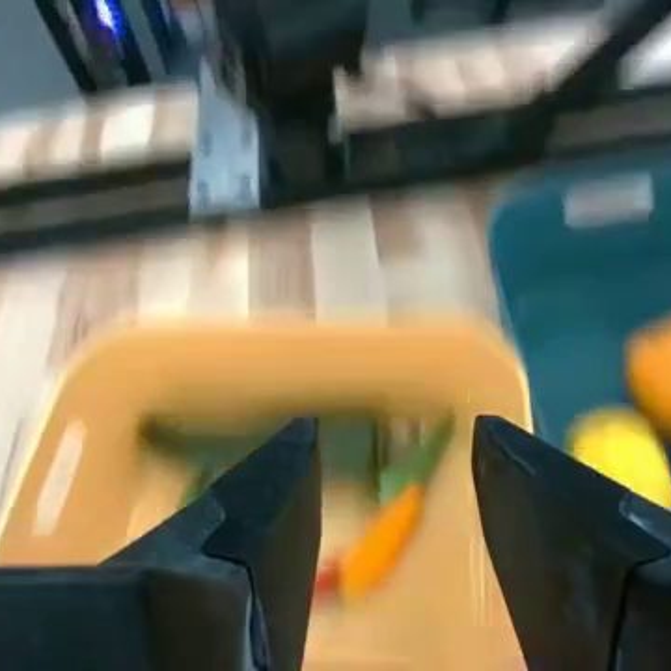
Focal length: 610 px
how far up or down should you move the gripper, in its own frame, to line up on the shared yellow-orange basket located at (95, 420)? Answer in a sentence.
Go 3.1 inches down.
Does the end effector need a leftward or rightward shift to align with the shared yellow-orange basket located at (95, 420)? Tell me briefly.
Left for the shared yellow-orange basket located at (95, 420).
